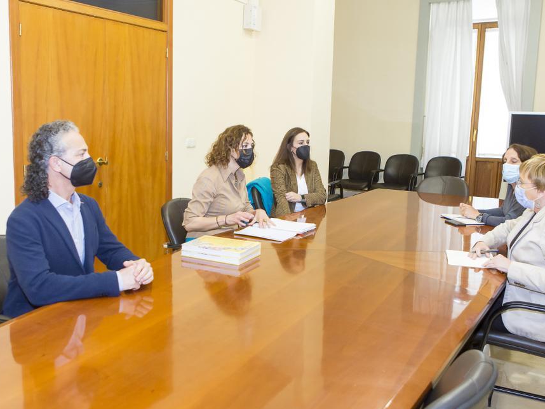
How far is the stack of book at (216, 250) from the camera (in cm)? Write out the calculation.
Edge pixels: (181, 245), (260, 254)
Physical span ≈ 34.4 cm
Span in pixels = √((260 − 181)² + (254 − 245)²) = 80 px
Focal length ≈ 580 px
Depth = focal length × physical span / span in pixels = 580 × 34.4 / 80 = 249.4 cm
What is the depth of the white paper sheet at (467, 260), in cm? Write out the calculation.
Edge pixels: (445, 253), (489, 258)
Physical span ≈ 20.7 cm
Span in pixels = √((489 − 445)² + (258 − 253)²) = 44 px
Depth = focal length × physical span / span in pixels = 580 × 20.7 / 44 = 272.9 cm
